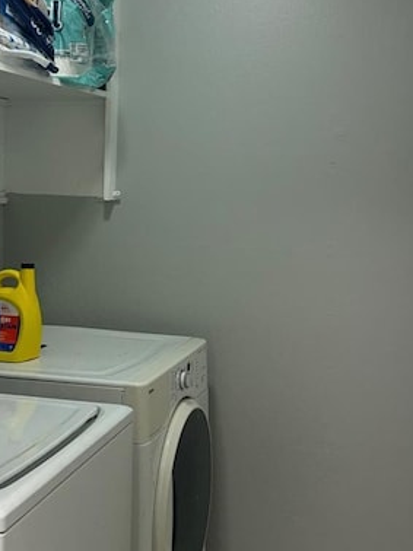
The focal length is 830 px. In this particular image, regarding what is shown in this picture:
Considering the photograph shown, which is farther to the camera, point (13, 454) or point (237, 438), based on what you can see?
point (237, 438)

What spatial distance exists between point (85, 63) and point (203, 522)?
1469mm

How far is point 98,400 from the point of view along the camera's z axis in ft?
6.83

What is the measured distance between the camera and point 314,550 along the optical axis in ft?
9.24

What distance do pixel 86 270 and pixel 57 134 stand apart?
491 millimetres

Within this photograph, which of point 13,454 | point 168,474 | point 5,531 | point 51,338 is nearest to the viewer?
point 5,531

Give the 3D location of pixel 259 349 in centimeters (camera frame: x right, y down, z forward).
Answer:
(17, 24, 280)

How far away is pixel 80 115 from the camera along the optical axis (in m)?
2.78

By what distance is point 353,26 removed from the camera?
103 inches

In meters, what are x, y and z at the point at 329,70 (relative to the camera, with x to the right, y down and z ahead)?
(0.39, -0.66, 2.65)

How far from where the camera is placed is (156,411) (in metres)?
2.17

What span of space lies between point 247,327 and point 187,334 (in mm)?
208

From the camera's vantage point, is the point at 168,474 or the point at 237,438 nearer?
the point at 168,474

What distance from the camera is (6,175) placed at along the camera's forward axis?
2.85m

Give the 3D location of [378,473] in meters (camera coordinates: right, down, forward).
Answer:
(0.54, 0.63, 2.75)

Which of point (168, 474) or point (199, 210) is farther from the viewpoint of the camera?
point (199, 210)

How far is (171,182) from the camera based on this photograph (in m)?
2.81

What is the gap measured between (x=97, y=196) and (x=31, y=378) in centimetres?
84

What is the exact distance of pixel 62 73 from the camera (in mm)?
2361

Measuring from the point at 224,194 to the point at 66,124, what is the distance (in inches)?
23.3

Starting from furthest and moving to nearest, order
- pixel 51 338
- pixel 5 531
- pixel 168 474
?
pixel 51 338 > pixel 168 474 > pixel 5 531

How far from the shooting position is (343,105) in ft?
8.71

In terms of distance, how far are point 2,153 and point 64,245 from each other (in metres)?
0.39
